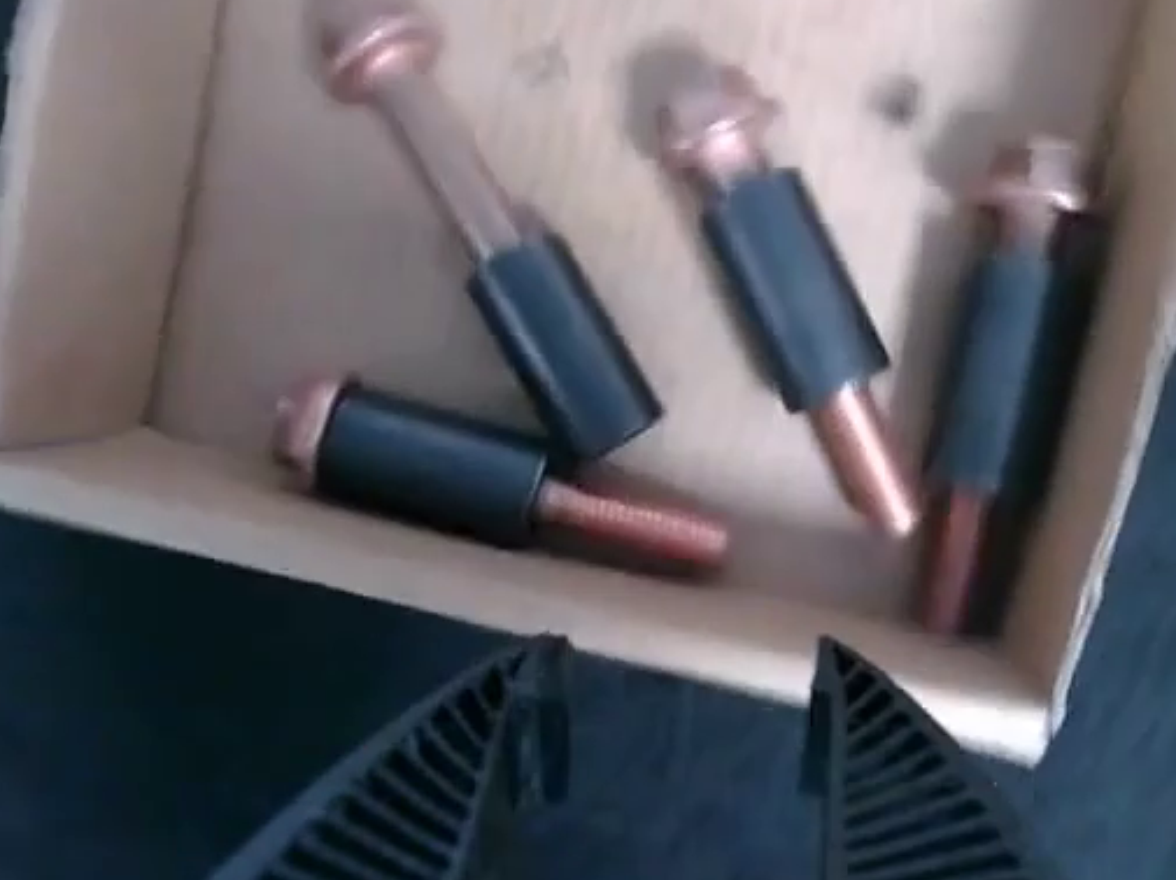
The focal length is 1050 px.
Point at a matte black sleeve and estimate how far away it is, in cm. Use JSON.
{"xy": [771, 243], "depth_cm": 17.4}
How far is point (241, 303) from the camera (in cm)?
19.0
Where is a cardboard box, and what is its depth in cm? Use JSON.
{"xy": [213, 236], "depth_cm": 18.9}
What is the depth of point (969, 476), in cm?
17.6
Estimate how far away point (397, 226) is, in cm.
18.6
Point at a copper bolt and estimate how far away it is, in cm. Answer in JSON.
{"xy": [378, 38], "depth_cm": 17.7}
